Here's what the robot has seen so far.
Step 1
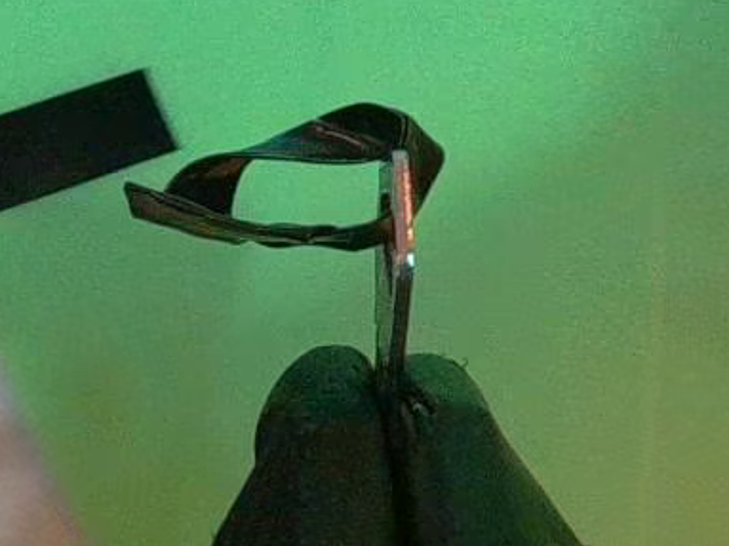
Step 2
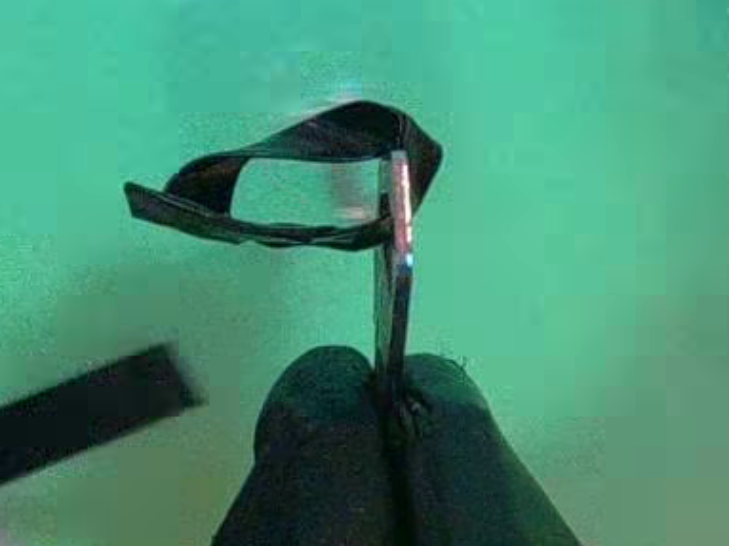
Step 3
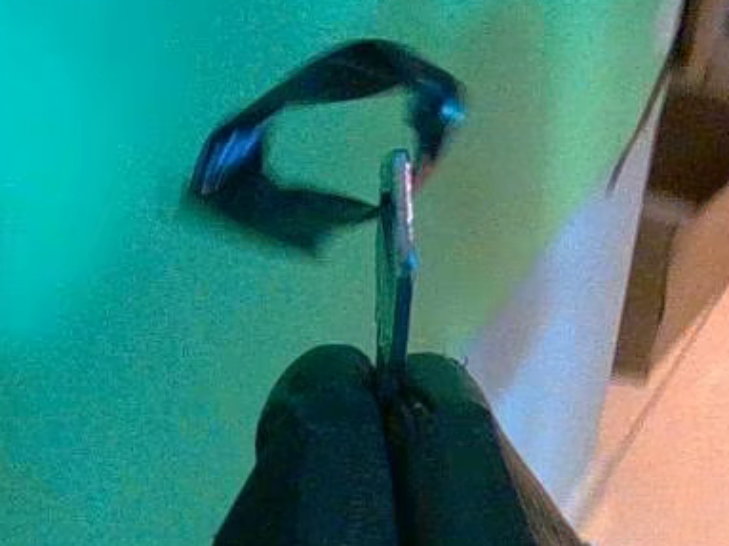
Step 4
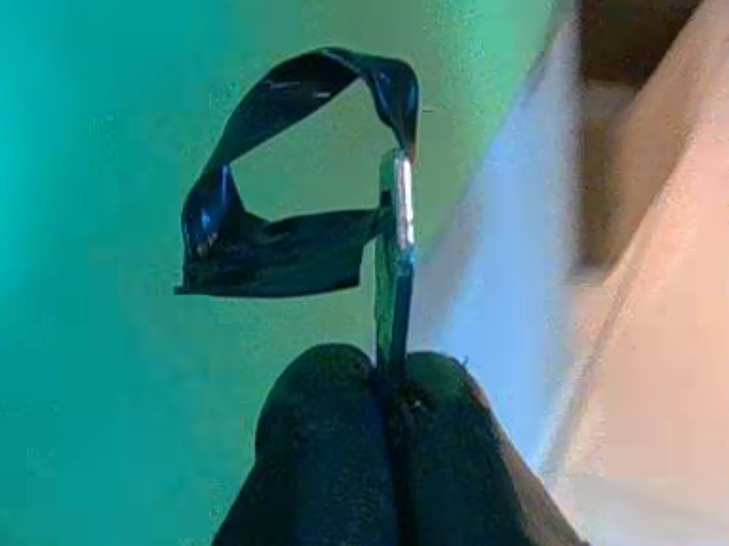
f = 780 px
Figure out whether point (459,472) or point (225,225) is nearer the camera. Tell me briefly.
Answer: Pretty sure it's point (459,472).
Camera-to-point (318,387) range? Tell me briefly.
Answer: I'd say 3.2 in.
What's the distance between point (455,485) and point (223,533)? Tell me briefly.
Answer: Estimated: 0.8 in.
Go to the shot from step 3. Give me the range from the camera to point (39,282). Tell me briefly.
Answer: It's 6.9 in away.
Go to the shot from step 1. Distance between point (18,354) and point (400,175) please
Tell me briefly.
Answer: That's roughly 3.9 in.
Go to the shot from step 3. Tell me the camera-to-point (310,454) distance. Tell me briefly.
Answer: About 2.7 in from the camera.
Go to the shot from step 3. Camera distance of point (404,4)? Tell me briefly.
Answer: That's 10.0 in.
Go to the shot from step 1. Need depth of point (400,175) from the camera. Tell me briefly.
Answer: That's 3.5 in.
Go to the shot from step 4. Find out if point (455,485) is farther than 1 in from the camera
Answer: Yes
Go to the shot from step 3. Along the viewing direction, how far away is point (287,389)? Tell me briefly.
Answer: Somewhere near 3.3 in.
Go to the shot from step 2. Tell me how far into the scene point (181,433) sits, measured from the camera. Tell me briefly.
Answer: I'd say 6.0 in.
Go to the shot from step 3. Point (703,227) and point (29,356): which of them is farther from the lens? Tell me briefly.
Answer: That would be point (703,227).
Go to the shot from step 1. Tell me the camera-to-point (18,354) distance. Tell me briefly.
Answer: It's about 6.0 in away.
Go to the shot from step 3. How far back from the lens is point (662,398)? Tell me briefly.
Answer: Maybe 40.9 in.
